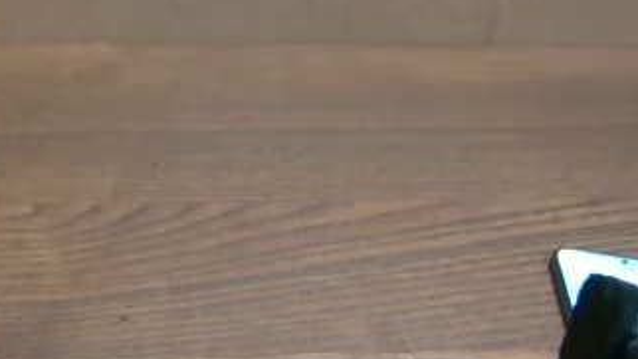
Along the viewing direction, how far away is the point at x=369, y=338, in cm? Estimated at 32.6cm.
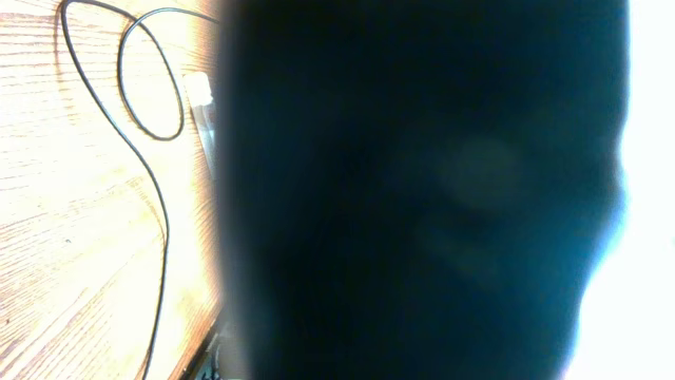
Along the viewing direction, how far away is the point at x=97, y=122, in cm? Estimated at 40.1cm.
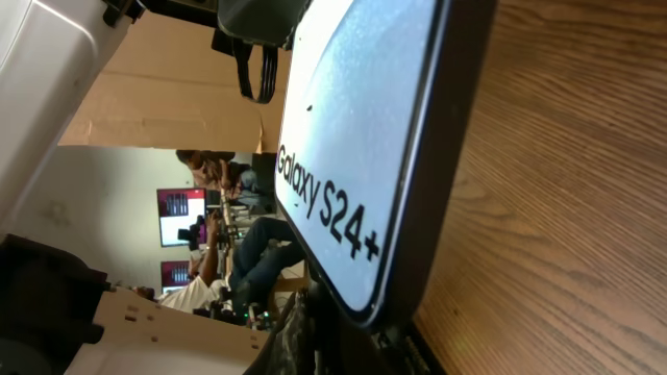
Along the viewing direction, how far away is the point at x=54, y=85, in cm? Estimated at 17.2cm.
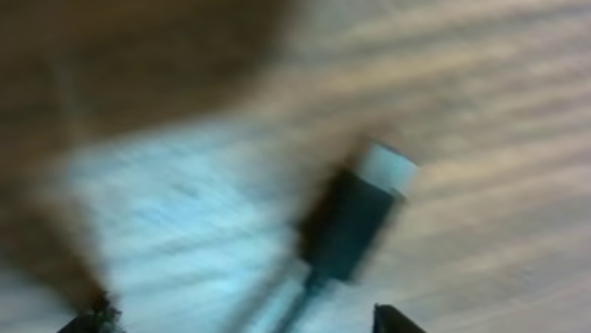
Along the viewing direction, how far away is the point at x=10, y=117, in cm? Estimated at 6.5cm.
